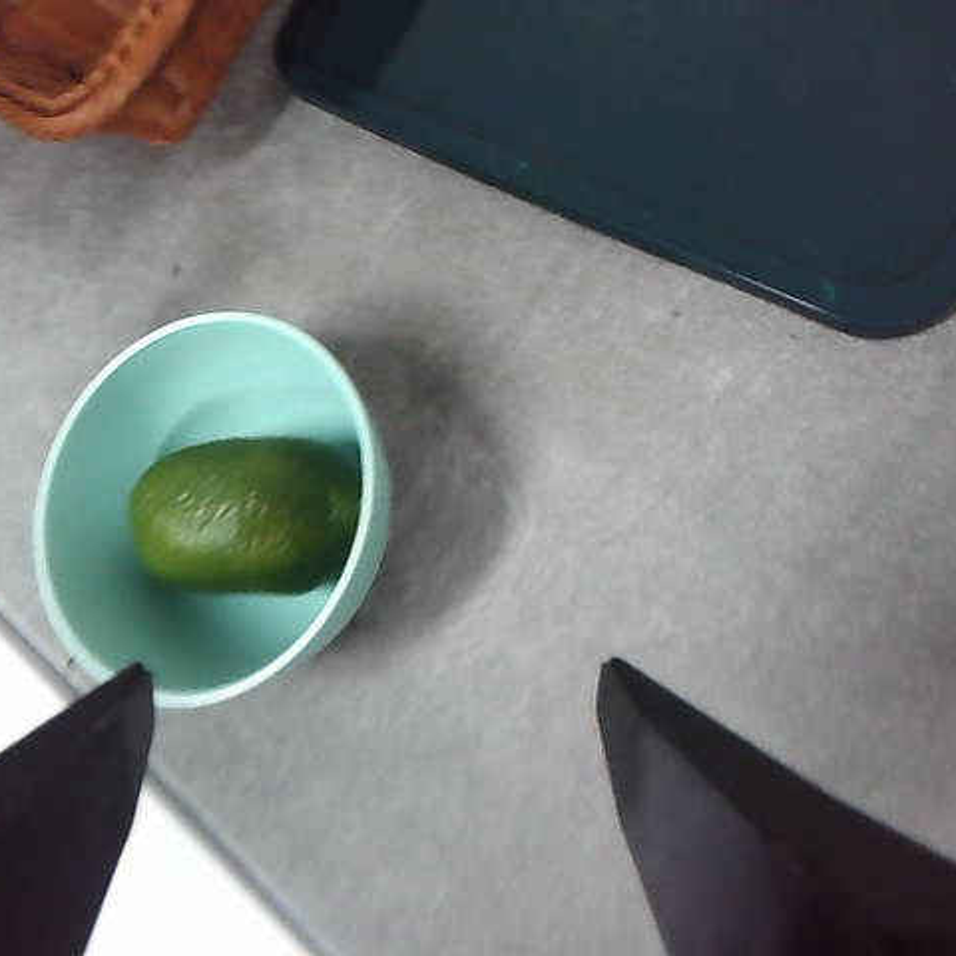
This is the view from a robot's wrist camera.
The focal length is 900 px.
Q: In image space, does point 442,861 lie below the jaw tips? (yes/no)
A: yes
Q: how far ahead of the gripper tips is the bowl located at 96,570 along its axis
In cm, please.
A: 15.8cm
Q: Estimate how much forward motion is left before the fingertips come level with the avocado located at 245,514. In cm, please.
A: 13.8cm
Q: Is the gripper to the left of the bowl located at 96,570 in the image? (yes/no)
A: no
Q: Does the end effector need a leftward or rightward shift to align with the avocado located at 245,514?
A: left
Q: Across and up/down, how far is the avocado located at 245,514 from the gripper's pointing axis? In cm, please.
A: 3.8cm to the left; 3.4cm down
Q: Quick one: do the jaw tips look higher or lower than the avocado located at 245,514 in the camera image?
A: lower
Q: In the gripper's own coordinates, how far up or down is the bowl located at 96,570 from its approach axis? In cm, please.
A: 6.3cm down
